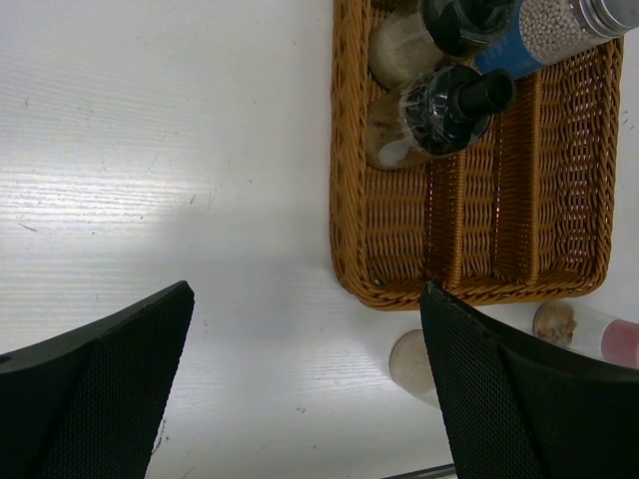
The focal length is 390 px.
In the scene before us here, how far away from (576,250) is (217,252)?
0.37 metres

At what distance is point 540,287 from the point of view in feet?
1.22

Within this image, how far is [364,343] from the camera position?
0.38m

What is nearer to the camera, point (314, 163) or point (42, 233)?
point (42, 233)

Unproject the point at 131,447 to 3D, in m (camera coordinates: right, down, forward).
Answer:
(-0.049, 0.053, 0.101)

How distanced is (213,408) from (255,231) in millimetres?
156

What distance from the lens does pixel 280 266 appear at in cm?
34.5

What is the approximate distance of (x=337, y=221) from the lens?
1.084 ft

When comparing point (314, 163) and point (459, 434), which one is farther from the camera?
point (314, 163)

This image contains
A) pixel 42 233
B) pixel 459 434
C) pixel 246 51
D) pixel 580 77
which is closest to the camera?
pixel 459 434

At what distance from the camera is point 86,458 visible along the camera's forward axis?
83 millimetres

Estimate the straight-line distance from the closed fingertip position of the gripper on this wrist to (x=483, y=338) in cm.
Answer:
7.4

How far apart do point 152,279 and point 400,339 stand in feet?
0.78

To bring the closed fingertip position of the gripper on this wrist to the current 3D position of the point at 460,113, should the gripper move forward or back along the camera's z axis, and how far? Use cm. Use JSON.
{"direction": "forward", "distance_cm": 10.1}

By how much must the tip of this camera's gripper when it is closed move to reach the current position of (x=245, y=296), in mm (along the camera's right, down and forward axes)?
(-58, 29, 187)

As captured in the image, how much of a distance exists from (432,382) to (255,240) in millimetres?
194

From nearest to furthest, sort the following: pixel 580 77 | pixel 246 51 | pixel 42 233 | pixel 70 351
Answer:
pixel 70 351
pixel 42 233
pixel 246 51
pixel 580 77

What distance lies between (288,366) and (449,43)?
0.29 m

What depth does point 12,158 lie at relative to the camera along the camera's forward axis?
274 millimetres

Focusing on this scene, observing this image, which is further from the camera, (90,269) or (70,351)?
(90,269)

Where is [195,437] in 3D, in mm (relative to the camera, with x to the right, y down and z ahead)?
(-105, 165, 329)

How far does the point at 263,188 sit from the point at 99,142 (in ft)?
0.42

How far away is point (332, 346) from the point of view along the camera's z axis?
14.45 inches

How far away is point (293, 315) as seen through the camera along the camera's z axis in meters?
0.35

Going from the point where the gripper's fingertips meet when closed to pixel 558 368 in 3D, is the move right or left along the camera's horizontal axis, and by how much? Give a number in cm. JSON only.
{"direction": "right", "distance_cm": 4.8}

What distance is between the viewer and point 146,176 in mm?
304

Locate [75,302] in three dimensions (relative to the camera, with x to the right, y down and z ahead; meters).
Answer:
(-0.184, 0.045, 0.292)
